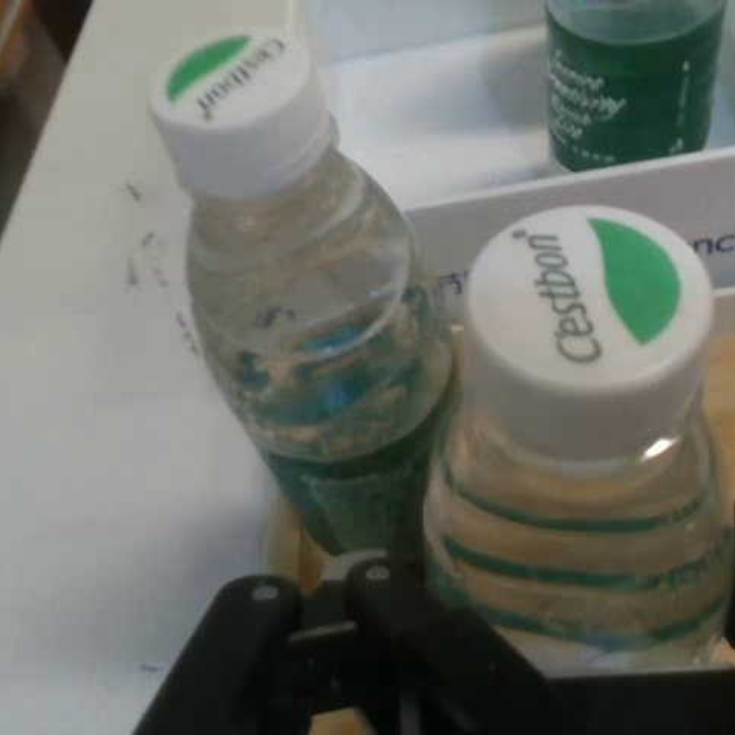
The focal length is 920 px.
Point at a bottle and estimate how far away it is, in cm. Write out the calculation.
Pixel: (323, 333)
Endpoints: (201, 343), (418, 252)
Size in pixels = sqrt((418 - 201)^2 + (343 - 252)^2) = 235 px
Physical size: about 5.4 cm
Depth = focal length * physical size / size in pixels = 920 * 5.4 / 235 = 21.1 cm
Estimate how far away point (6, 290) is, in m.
0.43
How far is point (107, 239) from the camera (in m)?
0.44
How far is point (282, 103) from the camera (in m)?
0.17
